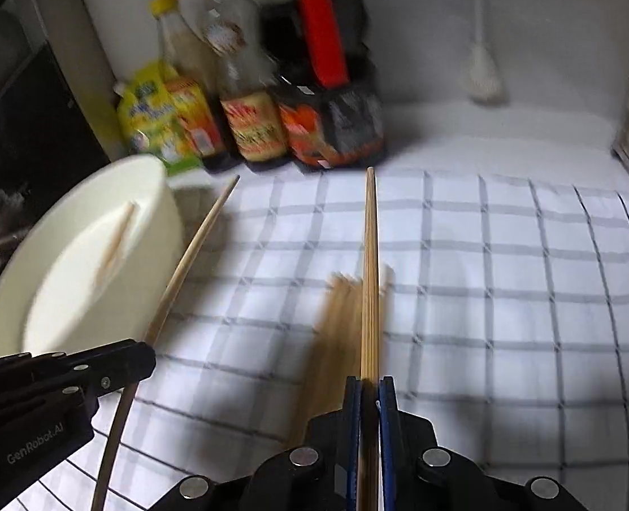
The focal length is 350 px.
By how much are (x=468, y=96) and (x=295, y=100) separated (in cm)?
19.3

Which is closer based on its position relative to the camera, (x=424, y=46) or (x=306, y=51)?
(x=306, y=51)

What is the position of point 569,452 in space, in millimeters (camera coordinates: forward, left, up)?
(130, -139, -105)

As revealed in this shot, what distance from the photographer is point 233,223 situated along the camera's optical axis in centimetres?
33.9

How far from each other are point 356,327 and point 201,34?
0.350m

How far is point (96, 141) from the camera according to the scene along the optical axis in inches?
16.14

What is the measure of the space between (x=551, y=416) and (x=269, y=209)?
0.941 ft

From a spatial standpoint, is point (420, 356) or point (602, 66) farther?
point (602, 66)

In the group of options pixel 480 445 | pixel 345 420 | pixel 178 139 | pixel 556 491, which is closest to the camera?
pixel 556 491

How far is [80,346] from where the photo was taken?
0.664 ft

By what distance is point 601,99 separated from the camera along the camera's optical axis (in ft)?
0.888

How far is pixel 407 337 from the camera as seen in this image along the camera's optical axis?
0.695 feet

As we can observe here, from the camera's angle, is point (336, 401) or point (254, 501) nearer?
point (254, 501)

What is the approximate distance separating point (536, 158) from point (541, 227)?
0.444 feet

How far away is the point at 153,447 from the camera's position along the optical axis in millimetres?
201

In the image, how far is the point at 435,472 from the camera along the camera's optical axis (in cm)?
6.2

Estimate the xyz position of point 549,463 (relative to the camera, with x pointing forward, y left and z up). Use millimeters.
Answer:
(131, -125, -110)

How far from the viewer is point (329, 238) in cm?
28.8

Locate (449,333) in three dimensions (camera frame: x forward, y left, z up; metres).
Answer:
(0.205, -0.085, -0.049)

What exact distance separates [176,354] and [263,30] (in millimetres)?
288

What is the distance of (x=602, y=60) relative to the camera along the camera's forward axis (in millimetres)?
239

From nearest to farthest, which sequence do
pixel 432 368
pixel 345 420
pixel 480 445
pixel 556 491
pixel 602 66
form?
pixel 556 491 < pixel 345 420 < pixel 480 445 < pixel 432 368 < pixel 602 66

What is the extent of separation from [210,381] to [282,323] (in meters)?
0.067
